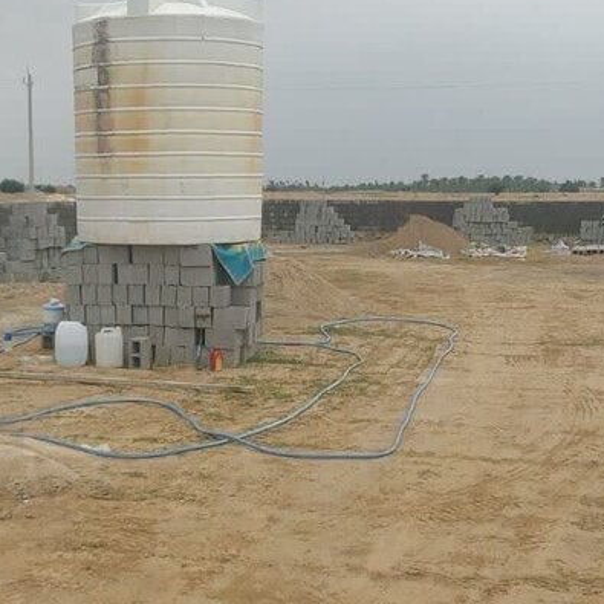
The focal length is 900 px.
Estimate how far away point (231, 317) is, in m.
9.586
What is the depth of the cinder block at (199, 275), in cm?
953.1
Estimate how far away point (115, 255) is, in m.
9.773
